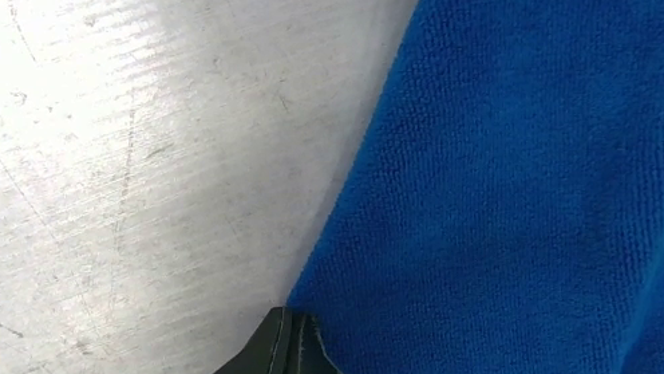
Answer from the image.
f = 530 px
Gripper aimed at the blue towel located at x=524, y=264, within 30mm? Answer in JSON.
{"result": false}

Along the gripper's forward direction, how far do the fingertips have left to the blue towel? Give it in millimeters. Answer in JSON.
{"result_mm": 14}

